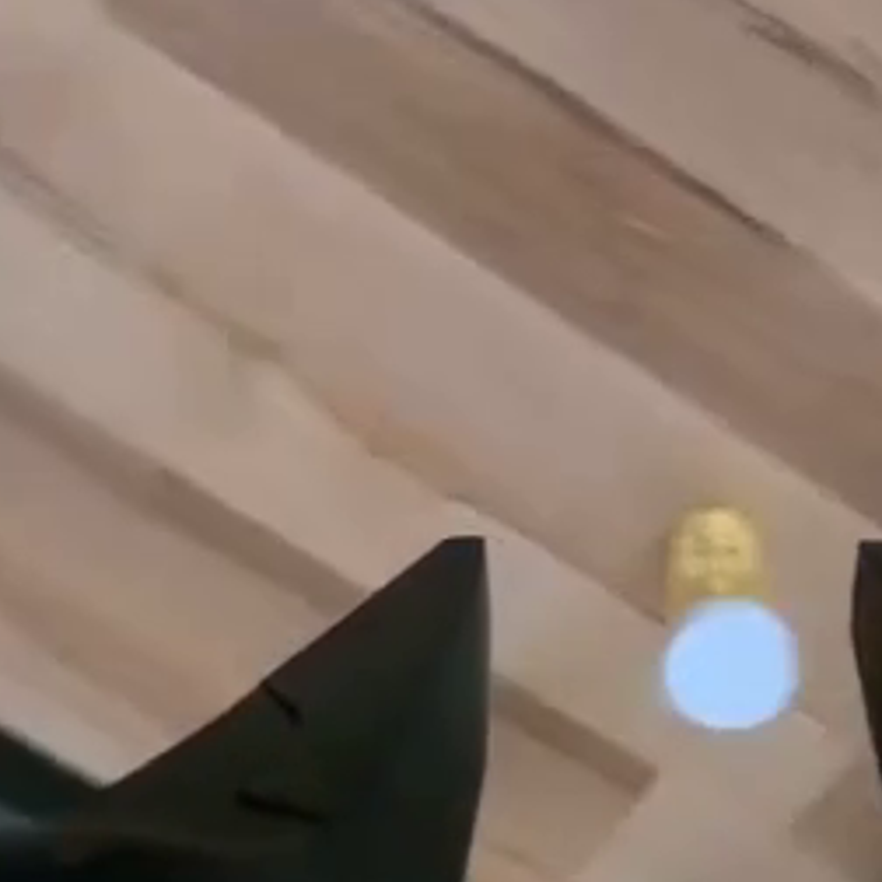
A gripper closing on the small yellowish bottle at (719, 628) needs an opening of about 22 millimetres.
The small yellowish bottle at (719, 628) appears at a camera distance of 220 millimetres.
